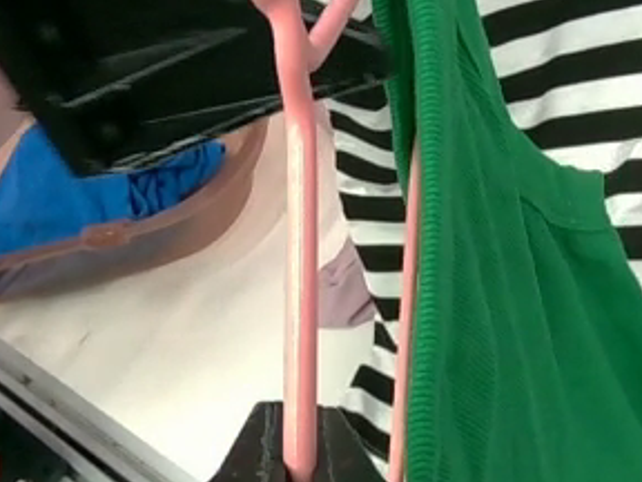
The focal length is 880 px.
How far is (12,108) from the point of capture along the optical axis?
96.2 centimetres

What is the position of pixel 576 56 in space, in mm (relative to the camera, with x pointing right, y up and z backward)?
(147, 105, -512)

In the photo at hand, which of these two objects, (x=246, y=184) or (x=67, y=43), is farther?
(x=246, y=184)

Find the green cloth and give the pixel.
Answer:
(547,340)

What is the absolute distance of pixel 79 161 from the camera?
0.224 m

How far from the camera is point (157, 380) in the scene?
27.67 inches

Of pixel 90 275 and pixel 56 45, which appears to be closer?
pixel 56 45

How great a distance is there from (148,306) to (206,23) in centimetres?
57.1

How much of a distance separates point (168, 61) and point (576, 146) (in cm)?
37.5

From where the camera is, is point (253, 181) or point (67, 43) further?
point (253, 181)

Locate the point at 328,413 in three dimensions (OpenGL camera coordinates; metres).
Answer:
(0.001, -0.027, -0.133)

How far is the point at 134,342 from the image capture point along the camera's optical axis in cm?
73.4

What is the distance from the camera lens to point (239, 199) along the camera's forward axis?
0.724m

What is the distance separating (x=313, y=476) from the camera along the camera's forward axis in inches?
4.19

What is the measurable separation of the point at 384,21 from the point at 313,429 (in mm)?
118

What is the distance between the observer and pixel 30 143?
0.803m

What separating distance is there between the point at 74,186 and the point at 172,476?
0.269m

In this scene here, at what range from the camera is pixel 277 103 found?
0.735ft
